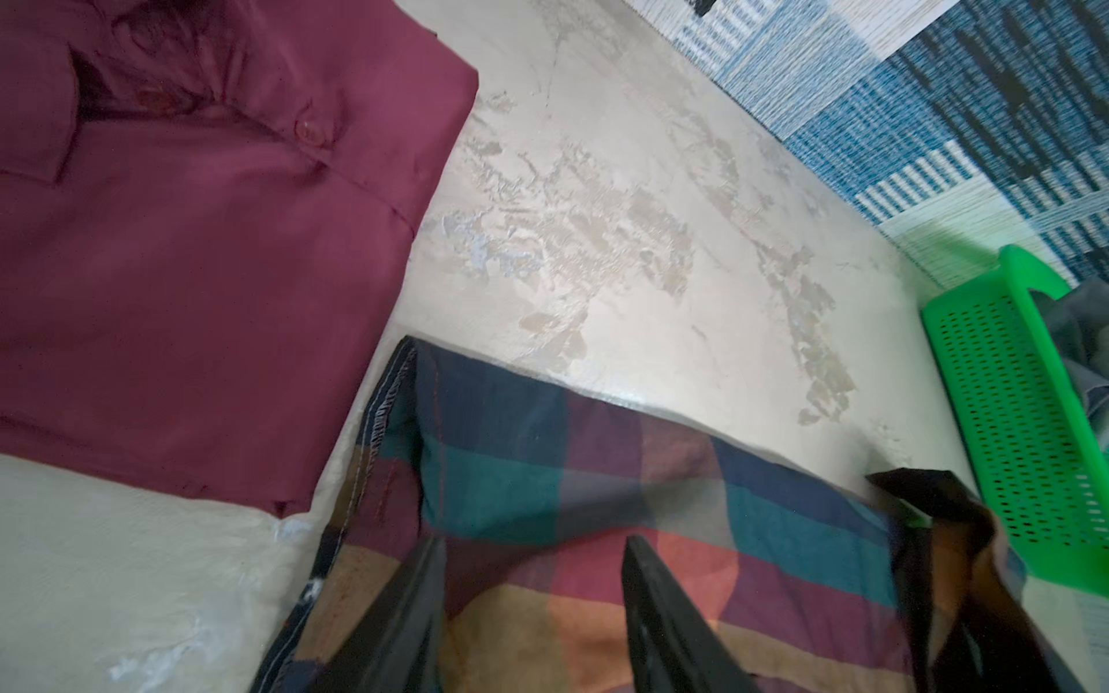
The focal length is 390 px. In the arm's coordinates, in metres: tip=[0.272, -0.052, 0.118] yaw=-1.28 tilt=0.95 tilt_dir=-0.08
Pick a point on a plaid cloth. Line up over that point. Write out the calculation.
Plaid cloth: pixel (494, 460)
Spot straight below the gripper: (433, 537)
Offset right in the picture ~ 0.026 m
Offset up in the picture ~ 0.031 m
Picture right, in the arm's axes = (cos(yaw), sin(yaw)) = (cos(-1.28), sin(-1.28)) = (0.287, -0.958)
Picture up, in the arm's axes = (-sin(yaw), cos(yaw)) = (0.958, 0.287)
Move = offset right * picture right + offset up * picture up = 0.026 * (0.287, -0.958) + 0.031 * (0.958, 0.287) = (0.037, -0.016) m
Target = tip + move = (0.272, -0.052) + (0.037, -0.016) = (0.309, -0.068) m
Distance to move = sqrt(0.037**2 + (-0.016)**2) = 0.040 m
Lined up to begin with (within 0.02 m)? 0.040 >= 0.02, so no
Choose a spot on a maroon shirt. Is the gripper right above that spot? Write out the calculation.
Maroon shirt: pixel (225, 142)
Spot straight below the gripper: (433, 537)
Offset right in the picture ~ -0.105 m
Offset up in the picture ~ 0.144 m
Picture right, in the arm's axes = (cos(yaw), sin(yaw)) = (cos(-1.28), sin(-1.28)) = (0.287, -0.958)
Picture up, in the arm's axes = (-sin(yaw), cos(yaw)) = (0.958, 0.287)
Move = offset right * picture right + offset up * picture up = -0.105 * (0.287, -0.958) + 0.144 * (0.958, 0.287) = (0.108, 0.142) m
Target = tip + move = (0.272, -0.052) + (0.108, 0.142) = (0.380, 0.090) m
Distance to move = sqrt(0.108**2 + 0.142**2) = 0.178 m
Lined up (within 0.02 m)? 0.178 >= 0.02, so no
